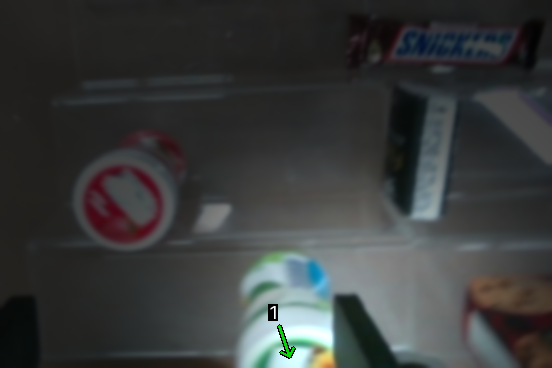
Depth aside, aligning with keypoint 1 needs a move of 4 centimeters right and 5 centimeters down.
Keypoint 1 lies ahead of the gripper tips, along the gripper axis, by 5 centimeters.
